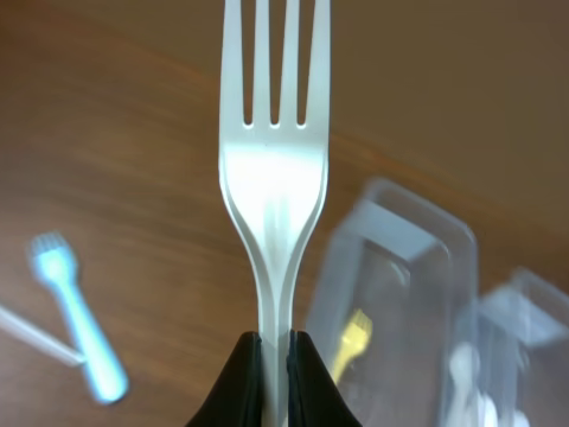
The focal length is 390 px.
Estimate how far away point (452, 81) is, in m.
0.46
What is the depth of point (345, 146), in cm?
55.6
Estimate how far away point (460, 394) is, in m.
0.41
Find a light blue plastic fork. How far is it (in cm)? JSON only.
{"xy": [52, 256], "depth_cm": 33.6}
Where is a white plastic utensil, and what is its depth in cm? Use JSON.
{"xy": [273, 154], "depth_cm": 9.4}
